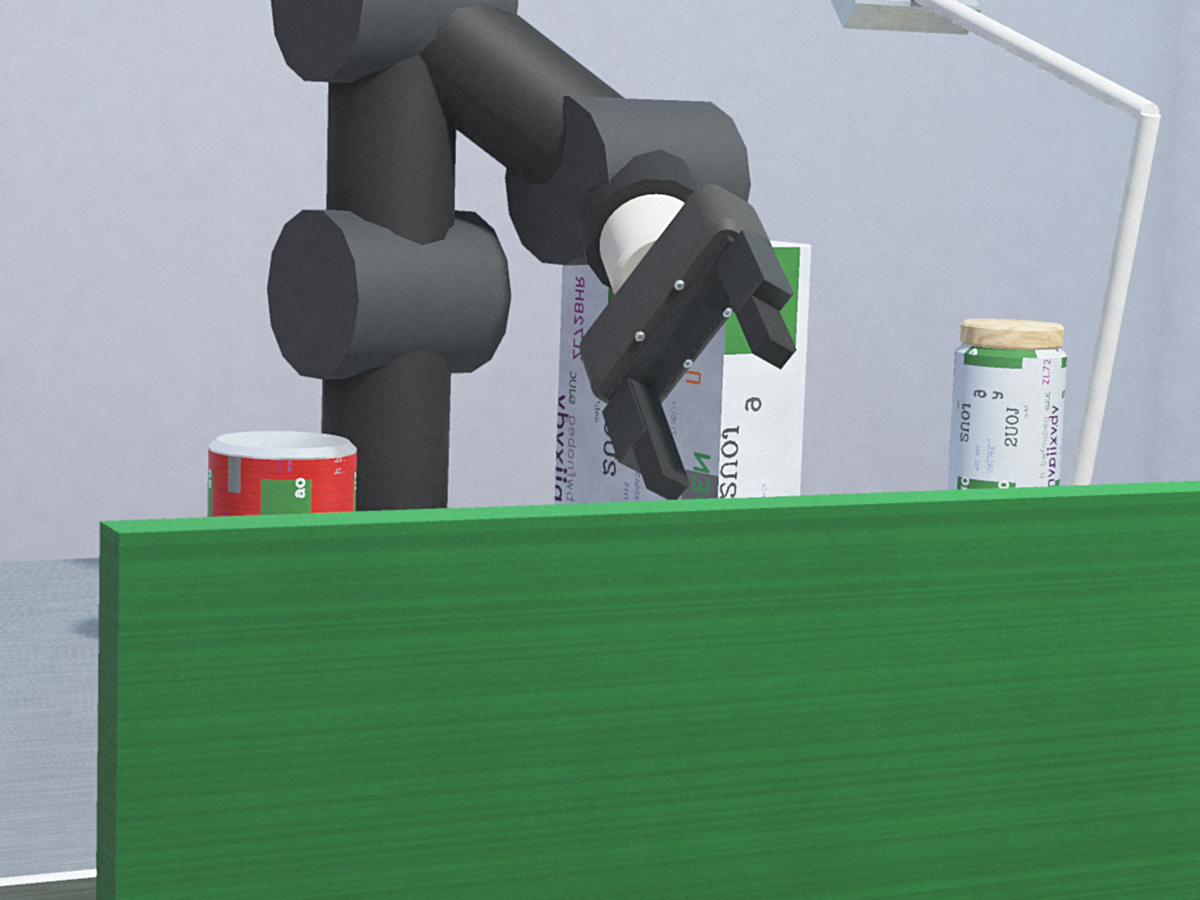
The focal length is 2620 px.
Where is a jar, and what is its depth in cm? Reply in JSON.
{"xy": [1007, 405], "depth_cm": 173.4}
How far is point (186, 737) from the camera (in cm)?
69.5
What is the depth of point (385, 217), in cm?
141.5
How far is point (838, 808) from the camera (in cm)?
78.6
